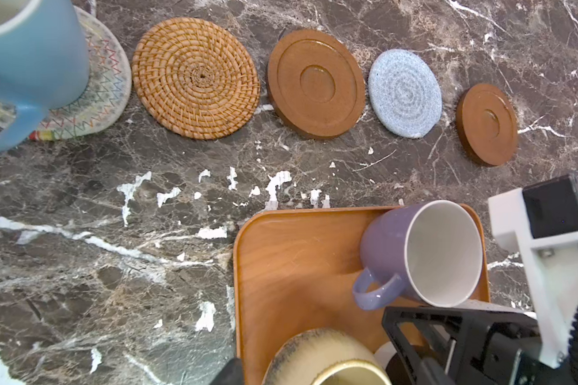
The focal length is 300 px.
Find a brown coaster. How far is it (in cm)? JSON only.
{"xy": [315, 78], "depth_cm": 31.6}
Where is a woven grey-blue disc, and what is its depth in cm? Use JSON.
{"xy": [403, 88], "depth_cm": 36.3}
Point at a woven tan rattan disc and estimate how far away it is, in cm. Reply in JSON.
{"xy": [197, 86], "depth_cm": 27.0}
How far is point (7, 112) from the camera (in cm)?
21.5
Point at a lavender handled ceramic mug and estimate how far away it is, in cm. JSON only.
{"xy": [406, 231], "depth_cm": 24.4}
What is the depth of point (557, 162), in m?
0.487
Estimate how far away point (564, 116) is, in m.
0.508
